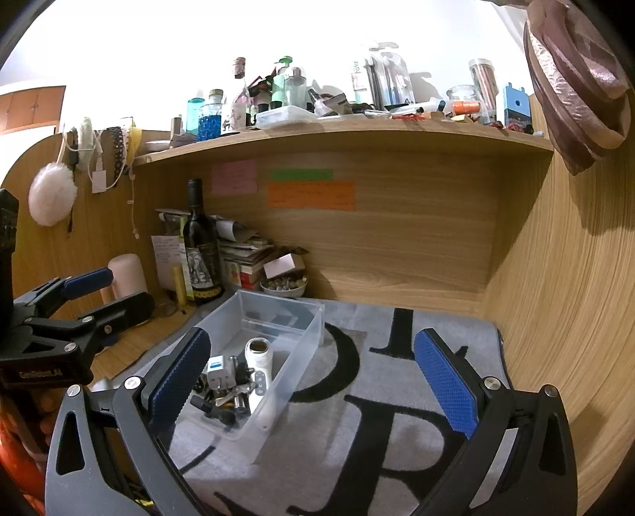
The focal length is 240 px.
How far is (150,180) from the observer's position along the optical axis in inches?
19.19

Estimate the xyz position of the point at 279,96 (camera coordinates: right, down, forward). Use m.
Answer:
(-0.064, -0.333, 0.406)

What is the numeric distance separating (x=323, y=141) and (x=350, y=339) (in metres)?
0.34

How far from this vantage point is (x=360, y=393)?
0.30m

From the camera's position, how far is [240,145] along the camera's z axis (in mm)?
345

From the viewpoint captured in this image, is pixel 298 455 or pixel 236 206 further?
pixel 236 206

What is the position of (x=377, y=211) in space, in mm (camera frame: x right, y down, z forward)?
(140, -109, 499)

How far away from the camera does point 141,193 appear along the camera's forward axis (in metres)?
0.47

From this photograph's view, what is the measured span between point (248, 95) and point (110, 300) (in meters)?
0.48

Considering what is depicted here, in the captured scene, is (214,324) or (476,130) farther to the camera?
(214,324)

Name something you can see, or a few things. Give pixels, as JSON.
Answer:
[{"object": "wooden wall", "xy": [556, 298]}]

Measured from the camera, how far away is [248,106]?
35.5 centimetres

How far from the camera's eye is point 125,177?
41.2cm

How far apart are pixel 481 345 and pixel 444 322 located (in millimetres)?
92

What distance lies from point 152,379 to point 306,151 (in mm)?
503

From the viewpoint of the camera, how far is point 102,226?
0.38 meters

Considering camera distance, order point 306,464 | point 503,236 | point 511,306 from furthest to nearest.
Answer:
point 503,236
point 511,306
point 306,464

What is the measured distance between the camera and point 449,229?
0.46 metres
